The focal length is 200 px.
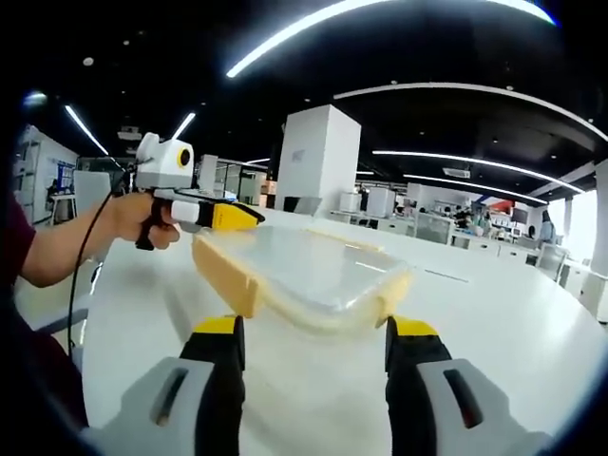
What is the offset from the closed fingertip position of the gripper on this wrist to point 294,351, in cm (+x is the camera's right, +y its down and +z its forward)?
(-2.8, 4.4, 1.8)

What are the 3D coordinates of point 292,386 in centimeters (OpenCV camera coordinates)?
(-1.6, 10.6, 10.7)

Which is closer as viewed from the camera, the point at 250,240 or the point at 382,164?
the point at 250,240

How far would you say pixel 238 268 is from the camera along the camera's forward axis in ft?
0.355

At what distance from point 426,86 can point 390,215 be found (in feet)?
6.410

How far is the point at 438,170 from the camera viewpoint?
5.018 metres

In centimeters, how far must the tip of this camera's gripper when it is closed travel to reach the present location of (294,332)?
6.7

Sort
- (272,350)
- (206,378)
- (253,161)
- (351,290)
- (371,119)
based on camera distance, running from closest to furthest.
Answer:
(206,378) < (351,290) < (272,350) < (371,119) < (253,161)

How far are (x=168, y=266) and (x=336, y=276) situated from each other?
28.5 centimetres

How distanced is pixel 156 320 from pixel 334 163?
3330 mm

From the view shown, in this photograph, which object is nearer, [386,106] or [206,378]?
[206,378]

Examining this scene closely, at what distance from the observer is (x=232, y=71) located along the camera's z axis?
1878mm

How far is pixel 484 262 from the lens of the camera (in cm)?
53.8

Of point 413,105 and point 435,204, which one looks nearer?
point 413,105

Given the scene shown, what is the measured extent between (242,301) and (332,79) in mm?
3183

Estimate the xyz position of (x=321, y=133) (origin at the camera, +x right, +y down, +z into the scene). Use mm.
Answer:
(106, -1590, 2983)

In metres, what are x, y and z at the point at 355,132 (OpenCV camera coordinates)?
(0.783, -1.907, 3.480)

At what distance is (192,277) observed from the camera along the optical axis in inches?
9.54

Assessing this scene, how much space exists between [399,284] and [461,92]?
326.8 centimetres

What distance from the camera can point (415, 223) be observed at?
2.085 m

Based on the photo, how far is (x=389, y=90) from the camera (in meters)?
2.327

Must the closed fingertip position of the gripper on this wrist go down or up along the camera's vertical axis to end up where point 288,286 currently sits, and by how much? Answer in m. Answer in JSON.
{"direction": "up", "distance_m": 0.028}

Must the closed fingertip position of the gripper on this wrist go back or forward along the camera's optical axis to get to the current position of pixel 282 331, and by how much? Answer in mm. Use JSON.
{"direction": "forward", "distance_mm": 44}

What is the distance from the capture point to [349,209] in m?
2.925

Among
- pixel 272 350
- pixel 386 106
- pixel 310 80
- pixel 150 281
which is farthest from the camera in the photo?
pixel 386 106

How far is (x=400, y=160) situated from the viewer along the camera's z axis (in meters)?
4.971

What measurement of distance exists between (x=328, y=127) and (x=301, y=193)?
3.864 feet
